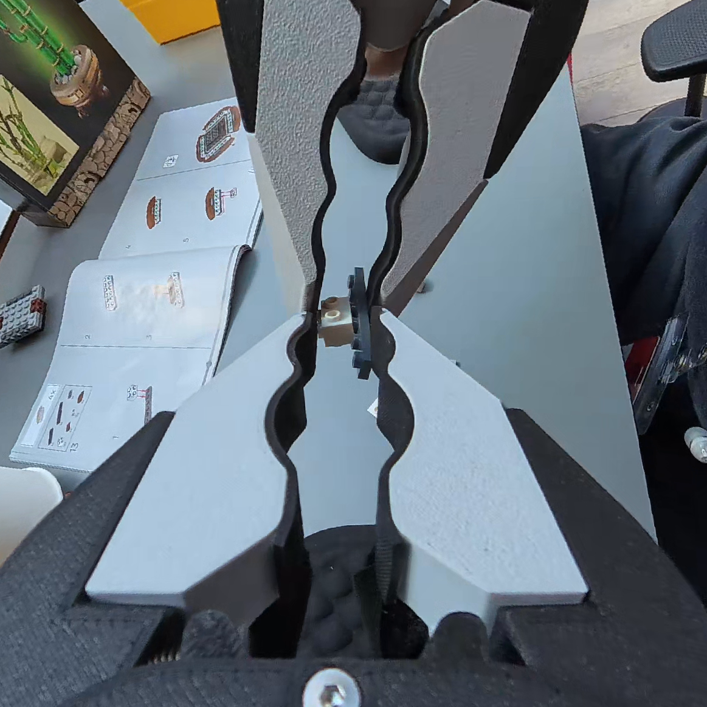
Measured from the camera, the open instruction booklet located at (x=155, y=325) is 15.6 inches away.
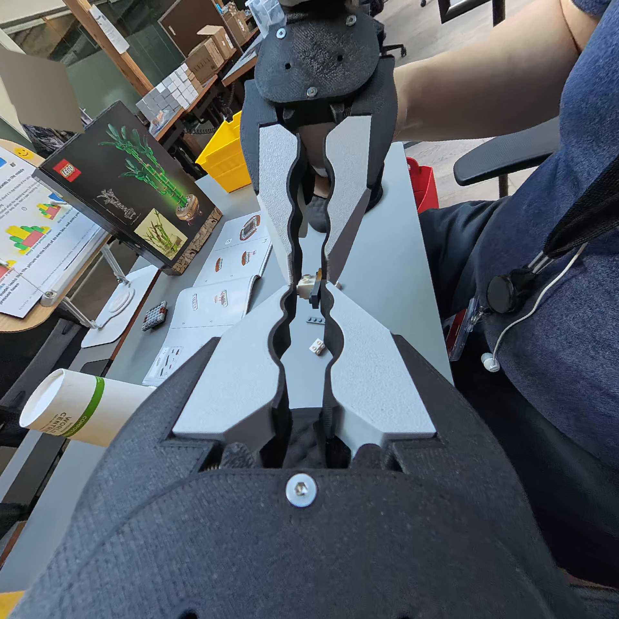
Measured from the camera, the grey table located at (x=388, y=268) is 12.6 inches away.
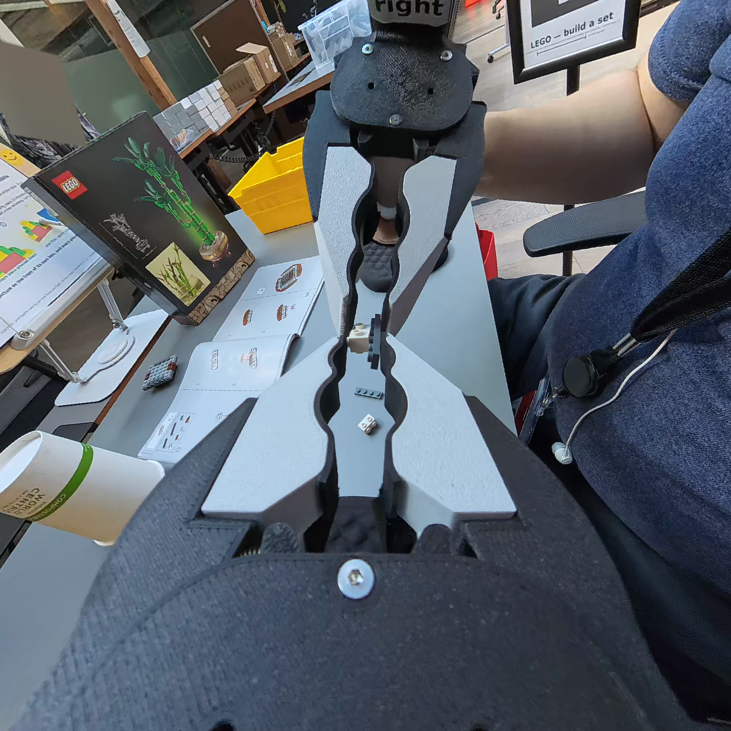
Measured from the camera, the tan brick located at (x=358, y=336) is 5.8 inches away.
